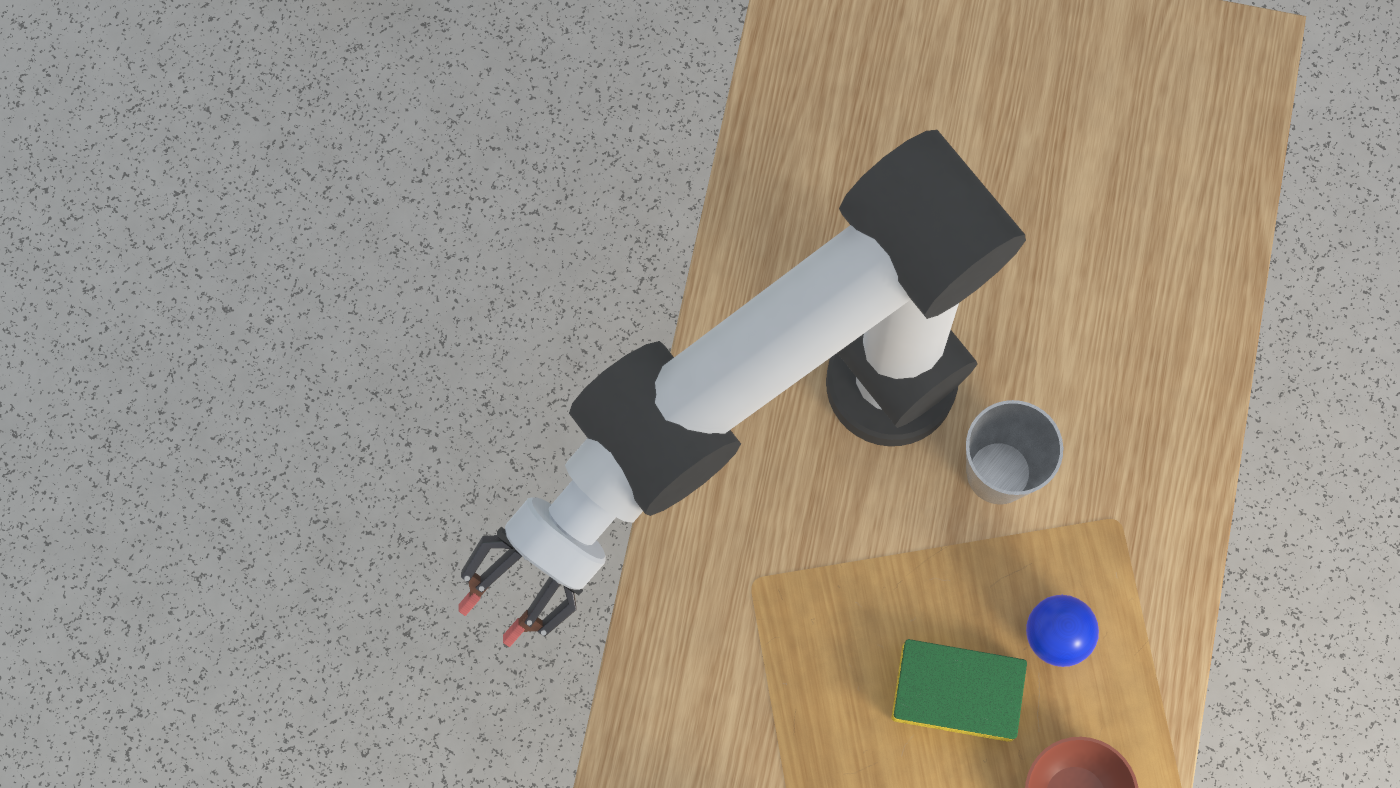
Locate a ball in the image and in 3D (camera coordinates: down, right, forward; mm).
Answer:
(1062, 630), at (217, 332, 1905)

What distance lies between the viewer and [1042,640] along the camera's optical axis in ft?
6.28

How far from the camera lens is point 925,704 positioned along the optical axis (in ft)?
6.31

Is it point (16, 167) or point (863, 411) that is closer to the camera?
point (863, 411)

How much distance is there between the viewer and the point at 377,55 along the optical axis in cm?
280.8

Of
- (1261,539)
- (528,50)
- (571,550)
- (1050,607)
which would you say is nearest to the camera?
(571,550)

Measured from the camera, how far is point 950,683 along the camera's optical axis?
1929 mm

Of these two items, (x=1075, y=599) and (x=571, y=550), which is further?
(x=1075, y=599)

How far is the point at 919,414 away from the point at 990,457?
0.11 metres

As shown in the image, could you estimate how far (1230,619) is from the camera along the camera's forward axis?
2.61m

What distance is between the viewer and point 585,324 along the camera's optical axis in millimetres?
2709

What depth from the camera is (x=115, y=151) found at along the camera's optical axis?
2.77m

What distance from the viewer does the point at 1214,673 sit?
8.493 feet

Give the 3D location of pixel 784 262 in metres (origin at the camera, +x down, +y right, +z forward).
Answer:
(-0.131, 0.084, 2.069)

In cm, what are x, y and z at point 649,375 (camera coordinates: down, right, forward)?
(-1.5, -4.0, 165.5)

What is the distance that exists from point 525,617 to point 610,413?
200mm

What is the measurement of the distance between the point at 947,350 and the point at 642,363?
1.148ft

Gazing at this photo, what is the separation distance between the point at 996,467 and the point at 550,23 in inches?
43.60
